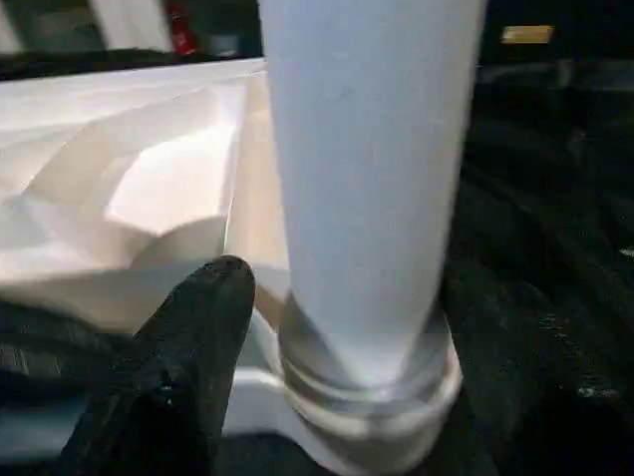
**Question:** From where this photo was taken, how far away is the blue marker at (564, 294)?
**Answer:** I can't spot any blue marker.

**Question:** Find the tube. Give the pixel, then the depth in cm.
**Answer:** (366, 178), 7.3 cm

